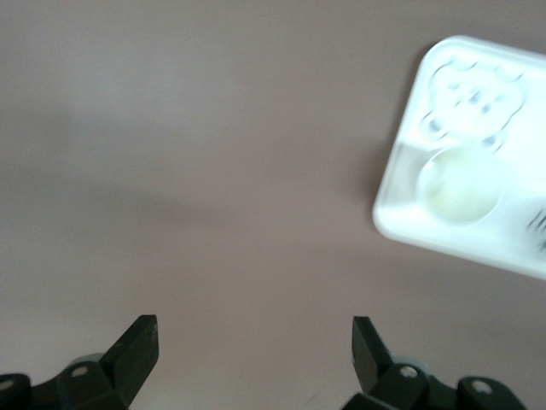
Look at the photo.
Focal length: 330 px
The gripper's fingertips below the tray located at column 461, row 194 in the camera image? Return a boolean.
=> True.
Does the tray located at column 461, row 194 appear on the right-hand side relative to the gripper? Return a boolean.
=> true
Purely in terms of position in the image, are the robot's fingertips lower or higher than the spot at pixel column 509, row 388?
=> The robot's fingertips are higher in the image.
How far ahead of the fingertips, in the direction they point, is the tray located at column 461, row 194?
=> 21.4 centimetres or so.
